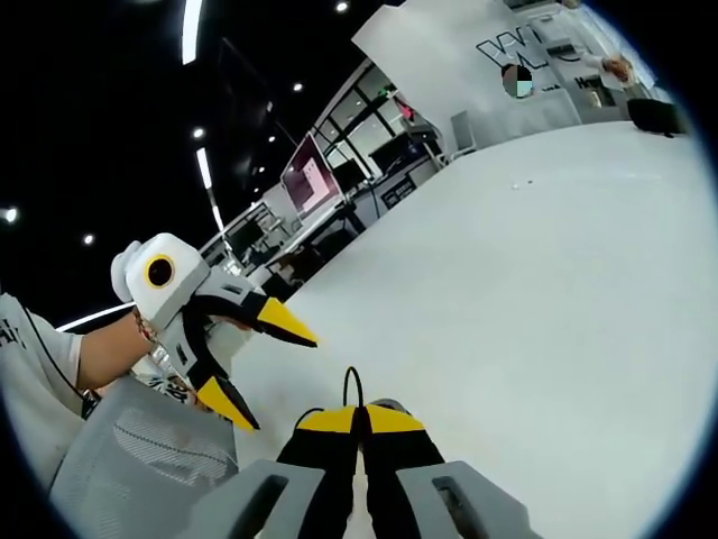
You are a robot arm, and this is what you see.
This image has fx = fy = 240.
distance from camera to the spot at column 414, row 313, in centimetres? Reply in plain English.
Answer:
The range from the camera to the spot at column 414, row 313 is 24.2 cm.
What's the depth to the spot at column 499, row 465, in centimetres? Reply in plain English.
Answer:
The distance between the lens and the spot at column 499, row 465 is 8.3 cm.
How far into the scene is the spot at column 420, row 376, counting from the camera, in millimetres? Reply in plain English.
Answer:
The z-distance from the camera to the spot at column 420, row 376 is 173 mm.
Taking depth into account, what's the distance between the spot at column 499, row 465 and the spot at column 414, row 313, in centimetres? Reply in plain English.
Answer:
Measured point to point, the spot at column 499, row 465 and the spot at column 414, row 313 are 17.3 cm apart.
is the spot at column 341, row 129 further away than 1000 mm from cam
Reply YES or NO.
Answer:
YES
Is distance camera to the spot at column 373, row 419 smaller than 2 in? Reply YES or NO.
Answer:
NO
